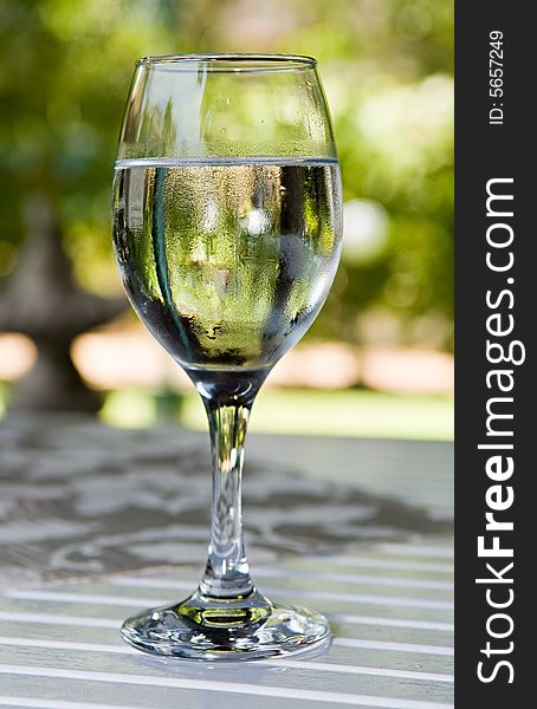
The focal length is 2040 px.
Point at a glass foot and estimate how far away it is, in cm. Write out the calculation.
Pixel: (226, 629)
Edges: (122, 629), (328, 629)
Apparent span = 328 - 122 = 206 px
True span ≈ 6.6 cm
Distance from the camera = focal length · true span / apparent span = 2040 · 6.6 / 206 = 65.4 cm
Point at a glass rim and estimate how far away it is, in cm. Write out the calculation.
Pixel: (228, 62)
Edges: (136, 62), (316, 62)
Apparent span = 316 - 136 = 180 px
True span ≈ 5.7 cm
Distance from the camera = focal length · true span / apparent span = 2040 · 5.7 / 180 = 64.6 cm
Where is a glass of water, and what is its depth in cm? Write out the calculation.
Pixel: (227, 291)
Edges: (227, 54), (227, 655)
Apparent span = 655 - 54 = 601 px
True span ≈ 18.9 cm
Distance from the camera = focal length · true span / apparent span = 2040 · 18.9 / 601 = 64.2 cm
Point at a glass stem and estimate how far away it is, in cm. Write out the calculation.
Pixel: (226, 501)
Edges: (226, 596), (228, 399)
Apparent span = √((228 - 226)² + (596 - 399)²) = 197 px
True span ≈ 6.4 cm
Distance from the camera = focal length · true span / apparent span = 2040 · 6.4 / 197 = 66.3 cm
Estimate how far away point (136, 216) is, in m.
0.639
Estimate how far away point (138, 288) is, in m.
0.648
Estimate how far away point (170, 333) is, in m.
0.647
